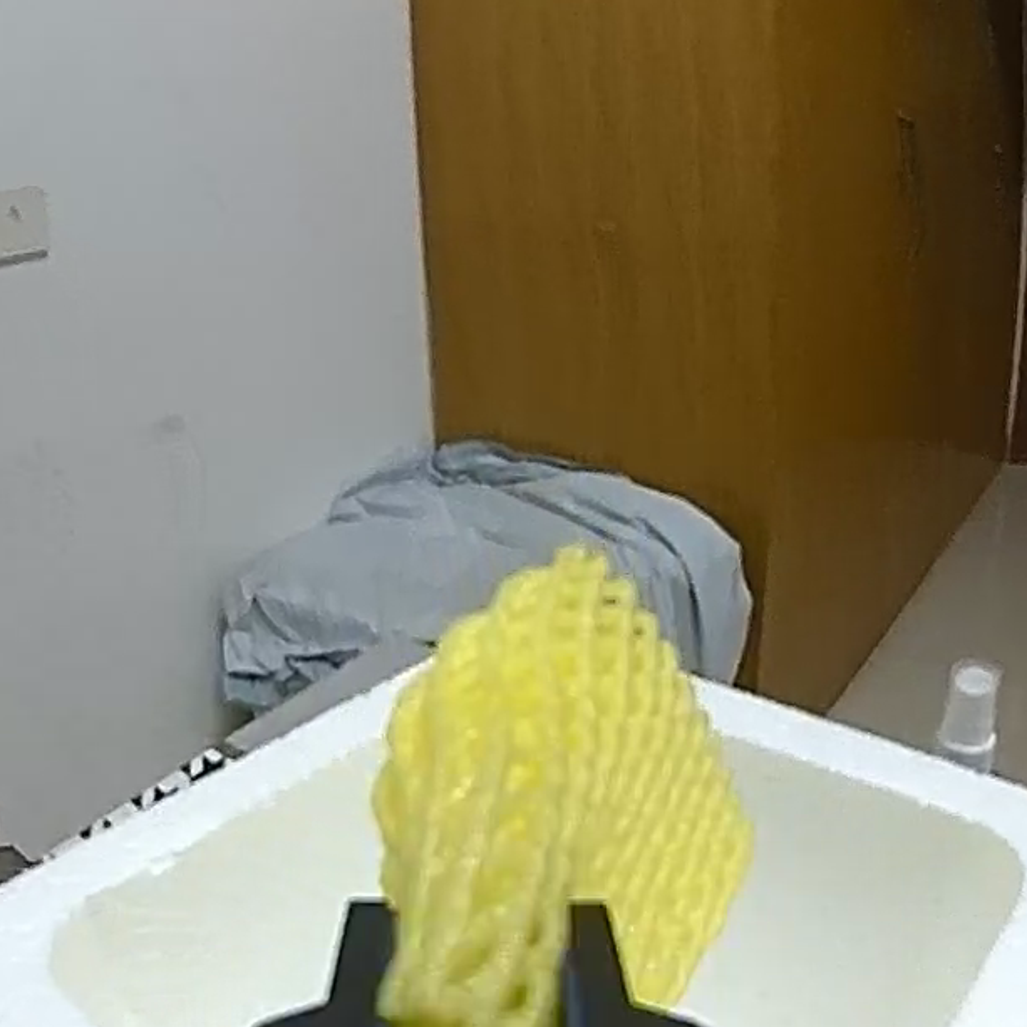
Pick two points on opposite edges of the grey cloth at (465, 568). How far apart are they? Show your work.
Actual size ≈ 69.5 cm
Edge pixels: (231, 585), (739, 550)
Apparent size = √((739 − 231)² + (585 − 550)²) = 509 px
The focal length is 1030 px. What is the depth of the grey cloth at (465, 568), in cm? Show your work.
Distance from the camera = focal length × actual size ÷ apparent size = 1030 × 69.5 ÷ 509 = 140.6 cm
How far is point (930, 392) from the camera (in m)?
2.15
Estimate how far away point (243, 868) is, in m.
0.21
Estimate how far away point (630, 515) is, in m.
1.40
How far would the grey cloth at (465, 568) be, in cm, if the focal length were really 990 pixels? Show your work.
Distance from the camera = focal length × actual size ÷ apparent size = 990 × 69.5 ÷ 509 = 135.2 cm
